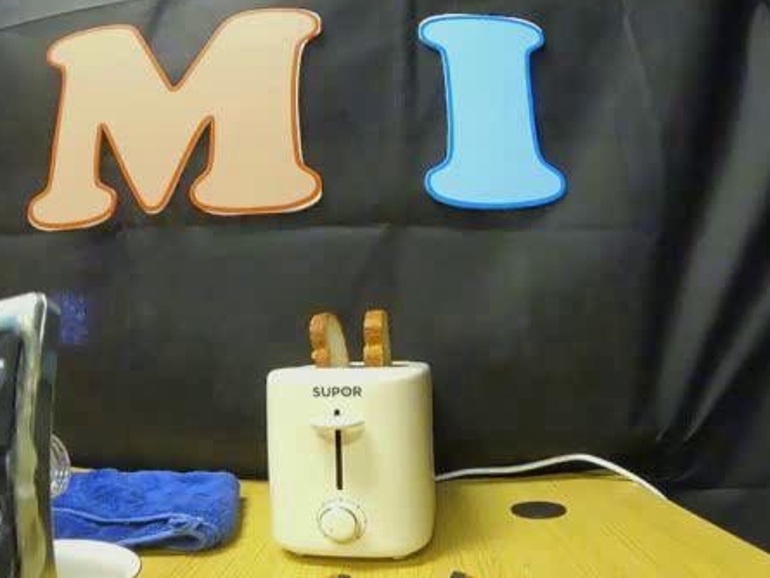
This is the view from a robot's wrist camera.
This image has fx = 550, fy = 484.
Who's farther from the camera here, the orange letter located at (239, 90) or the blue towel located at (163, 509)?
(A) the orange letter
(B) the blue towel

A

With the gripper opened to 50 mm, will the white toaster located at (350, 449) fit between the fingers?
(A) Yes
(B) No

B

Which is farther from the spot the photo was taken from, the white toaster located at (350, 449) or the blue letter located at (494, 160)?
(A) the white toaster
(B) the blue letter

B

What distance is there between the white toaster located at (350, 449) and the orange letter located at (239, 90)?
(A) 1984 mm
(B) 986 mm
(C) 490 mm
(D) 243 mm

C

